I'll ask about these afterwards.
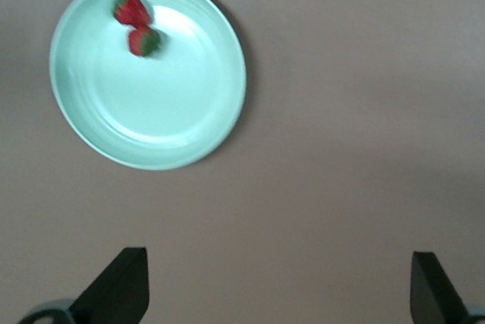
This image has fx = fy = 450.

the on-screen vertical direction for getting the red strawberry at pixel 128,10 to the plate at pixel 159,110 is down
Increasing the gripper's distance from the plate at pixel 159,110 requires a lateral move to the right.
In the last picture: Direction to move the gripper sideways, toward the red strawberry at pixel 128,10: left.
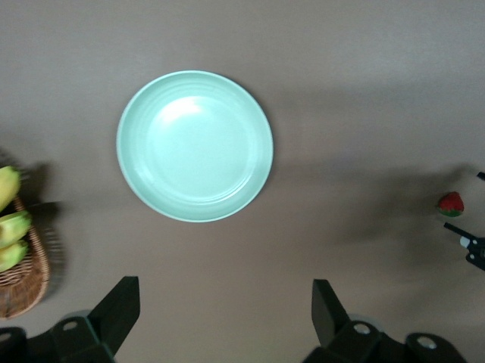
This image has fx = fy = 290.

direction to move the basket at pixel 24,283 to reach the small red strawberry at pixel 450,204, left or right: right
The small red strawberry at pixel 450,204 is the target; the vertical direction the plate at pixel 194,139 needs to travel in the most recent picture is down.
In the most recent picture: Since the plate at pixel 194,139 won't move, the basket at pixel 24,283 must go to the right in the image to meet it.
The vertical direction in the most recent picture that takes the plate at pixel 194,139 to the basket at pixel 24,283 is down.
